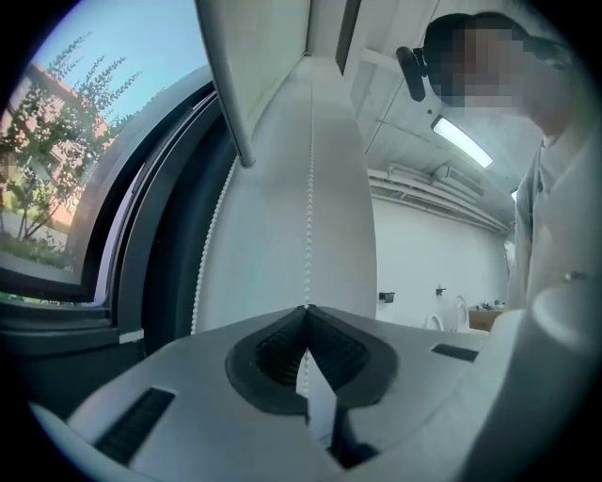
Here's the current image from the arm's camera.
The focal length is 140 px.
Q1. Depth reading at the spot at pixel column 189, row 199? Use mm.
A1. 147

Q2. Depth reading at the spot at pixel column 411, row 203? Use mm.
A2. 1910

Q3. Depth reading at the spot at pixel column 265, row 152? Use mm.
A3. 215

Q4. Depth reading at the spot at pixel column 324, row 284? Use mm.
A4. 161

Q5. Depth reading at the spot at pixel column 210, row 139? Use mm.
A5. 171

Q6. Depth reading at the spot at pixel column 196, row 134? Use mm.
A6. 144

Q7. Now find how far the spot at pixel column 210, row 139 is from the spot at pixel column 196, row 134. Use mm.
A7. 29

Q8. Give me the depth of the spot at pixel column 362, row 164. Use mm.
A8. 218

